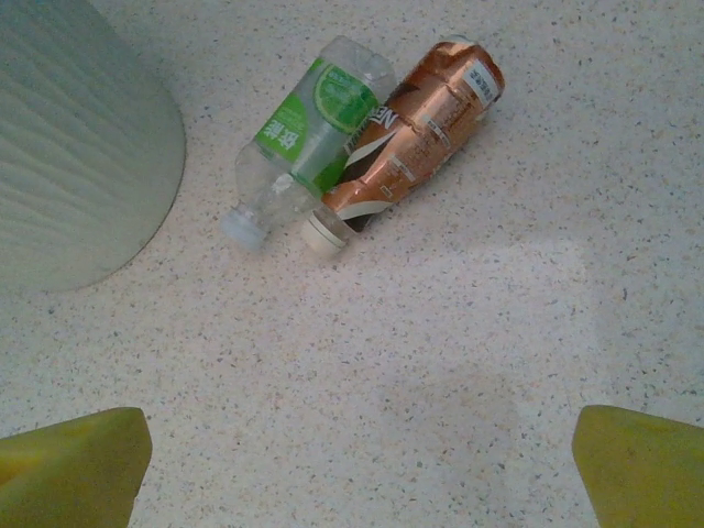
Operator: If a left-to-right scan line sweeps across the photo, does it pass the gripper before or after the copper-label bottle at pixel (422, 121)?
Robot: before
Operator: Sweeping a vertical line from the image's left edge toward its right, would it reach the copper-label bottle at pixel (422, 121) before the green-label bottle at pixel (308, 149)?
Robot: no
